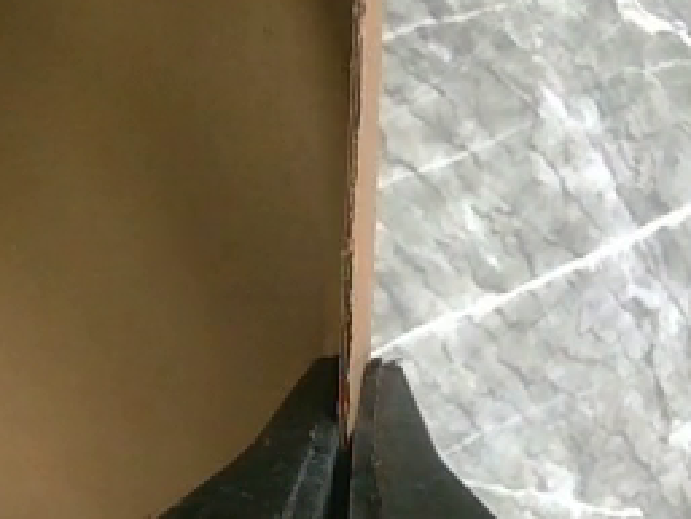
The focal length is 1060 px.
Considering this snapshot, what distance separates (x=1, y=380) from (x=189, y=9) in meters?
0.068

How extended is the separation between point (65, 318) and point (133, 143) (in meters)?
0.031

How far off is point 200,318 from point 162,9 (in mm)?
49

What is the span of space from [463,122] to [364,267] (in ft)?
0.442

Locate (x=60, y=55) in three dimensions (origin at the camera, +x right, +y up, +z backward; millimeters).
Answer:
(-46, 33, -174)

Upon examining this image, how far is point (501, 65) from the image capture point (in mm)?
277

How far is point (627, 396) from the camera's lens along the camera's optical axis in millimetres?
315

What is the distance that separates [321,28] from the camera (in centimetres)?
16.3

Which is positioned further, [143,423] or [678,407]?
[678,407]

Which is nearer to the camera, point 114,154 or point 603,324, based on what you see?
point 114,154

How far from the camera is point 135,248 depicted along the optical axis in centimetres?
17.1

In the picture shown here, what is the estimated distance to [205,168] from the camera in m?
0.168

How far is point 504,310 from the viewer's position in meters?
0.284

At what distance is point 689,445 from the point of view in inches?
13.13

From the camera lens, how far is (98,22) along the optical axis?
0.172m

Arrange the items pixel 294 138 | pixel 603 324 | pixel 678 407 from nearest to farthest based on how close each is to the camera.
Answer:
pixel 294 138 < pixel 603 324 < pixel 678 407

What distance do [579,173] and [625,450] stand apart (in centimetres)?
8.6

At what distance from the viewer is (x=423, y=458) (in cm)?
10.5

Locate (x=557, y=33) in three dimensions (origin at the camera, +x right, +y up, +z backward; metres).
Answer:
(0.058, 0.062, -0.288)

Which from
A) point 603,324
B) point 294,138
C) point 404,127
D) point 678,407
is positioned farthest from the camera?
point 678,407

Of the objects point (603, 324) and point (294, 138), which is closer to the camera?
point (294, 138)

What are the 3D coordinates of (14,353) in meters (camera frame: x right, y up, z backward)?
(-0.054, -0.015, -0.176)

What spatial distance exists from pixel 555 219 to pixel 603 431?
0.067 meters
